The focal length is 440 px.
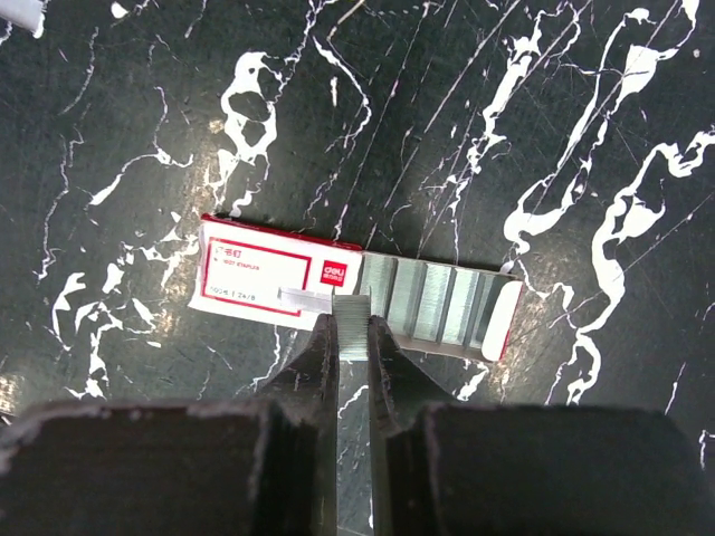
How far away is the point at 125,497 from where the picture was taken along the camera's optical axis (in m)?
0.030

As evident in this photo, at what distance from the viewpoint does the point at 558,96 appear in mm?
179

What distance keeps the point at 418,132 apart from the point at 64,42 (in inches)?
5.86

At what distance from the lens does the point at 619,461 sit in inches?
1.24

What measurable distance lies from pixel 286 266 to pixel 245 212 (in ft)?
0.104

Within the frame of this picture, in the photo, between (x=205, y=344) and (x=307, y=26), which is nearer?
(x=307, y=26)

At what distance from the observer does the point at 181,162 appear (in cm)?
18.6

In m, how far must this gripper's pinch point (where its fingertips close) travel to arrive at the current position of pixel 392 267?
0.050

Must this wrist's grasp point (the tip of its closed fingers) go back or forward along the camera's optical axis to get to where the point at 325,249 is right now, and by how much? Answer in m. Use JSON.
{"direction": "forward", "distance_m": 0.033}

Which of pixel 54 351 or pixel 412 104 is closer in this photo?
pixel 412 104

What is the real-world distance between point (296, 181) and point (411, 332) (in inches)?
3.31

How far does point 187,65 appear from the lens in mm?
177

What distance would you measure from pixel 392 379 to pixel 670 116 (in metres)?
0.174

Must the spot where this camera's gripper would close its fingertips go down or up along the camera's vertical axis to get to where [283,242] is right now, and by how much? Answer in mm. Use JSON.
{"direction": "up", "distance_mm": 32}

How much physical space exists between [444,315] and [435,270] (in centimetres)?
2.1

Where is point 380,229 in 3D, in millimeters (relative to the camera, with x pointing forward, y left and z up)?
(192, -8, 19)

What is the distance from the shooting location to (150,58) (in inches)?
6.96

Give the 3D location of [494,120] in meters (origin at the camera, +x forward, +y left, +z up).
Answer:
(0.181, -0.055, 0.064)

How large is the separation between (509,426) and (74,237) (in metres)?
0.215

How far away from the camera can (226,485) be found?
1.52 inches

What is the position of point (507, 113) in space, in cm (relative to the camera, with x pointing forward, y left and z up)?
(18.1, -6.0, 6.6)

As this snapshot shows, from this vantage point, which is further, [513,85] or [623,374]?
[623,374]

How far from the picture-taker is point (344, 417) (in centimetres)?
21.4

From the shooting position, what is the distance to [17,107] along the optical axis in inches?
7.16

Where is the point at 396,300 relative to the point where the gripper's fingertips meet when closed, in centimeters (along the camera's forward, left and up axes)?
(4.5, -1.7, 0.7)
